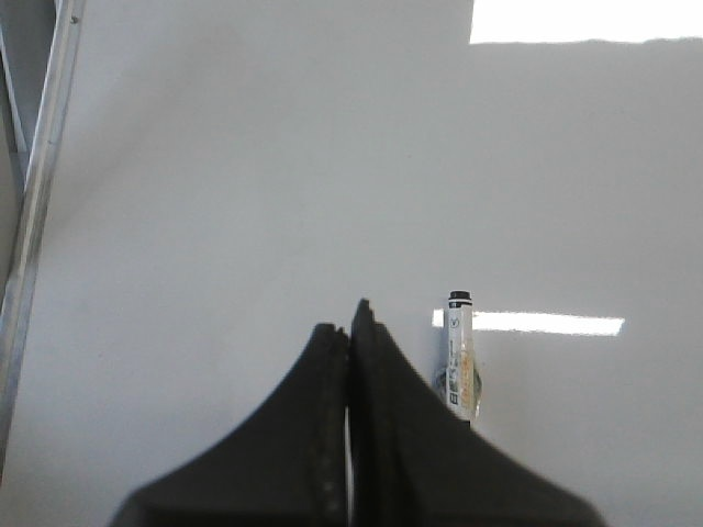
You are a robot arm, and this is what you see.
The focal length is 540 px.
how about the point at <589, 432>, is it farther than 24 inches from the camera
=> no
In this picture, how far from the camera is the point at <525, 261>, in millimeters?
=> 381 millimeters.
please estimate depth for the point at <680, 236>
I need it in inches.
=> Its depth is about 14.9 inches.
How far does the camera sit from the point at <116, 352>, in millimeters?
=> 389 millimeters or so.
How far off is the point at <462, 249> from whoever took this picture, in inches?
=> Somewhere near 15.2 inches.
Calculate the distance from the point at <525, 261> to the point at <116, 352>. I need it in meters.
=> Approximately 0.298 meters.
